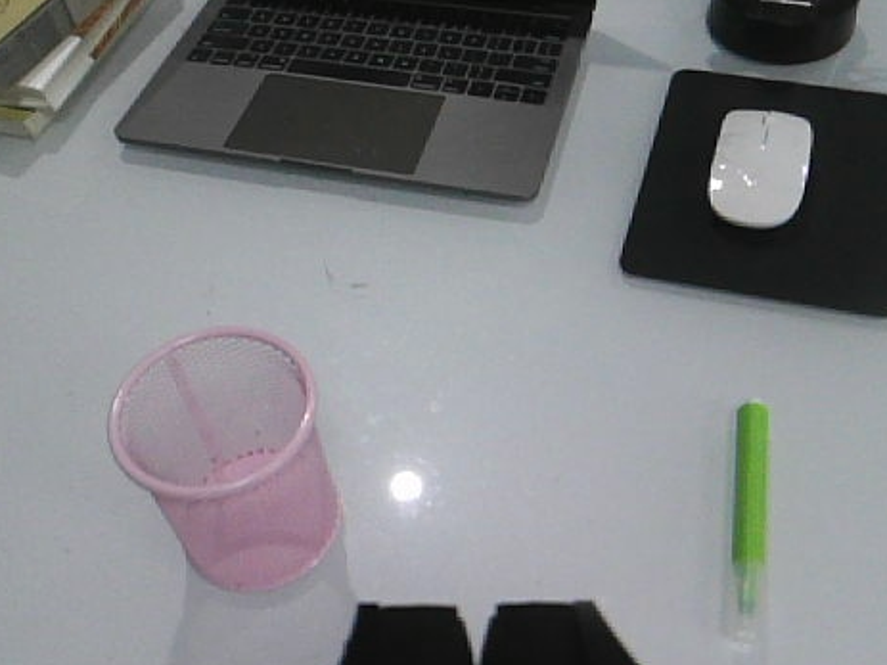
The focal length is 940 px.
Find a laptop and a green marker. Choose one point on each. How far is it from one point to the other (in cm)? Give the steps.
Laptop: at (422, 83), depth ≈ 67.8 cm
Green marker: at (755, 414), depth ≈ 49.1 cm
Gap in the image plane ≈ 29.9 cm
Depth gap = 67.8 - 49.1 = 18.7 cm
Distance = √(gap in the image plane² + depth gap²) = √(29.9² + 18.7²) = 35.3 cm
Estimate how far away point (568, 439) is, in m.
0.51
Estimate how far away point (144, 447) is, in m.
0.42
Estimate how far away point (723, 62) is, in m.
0.69
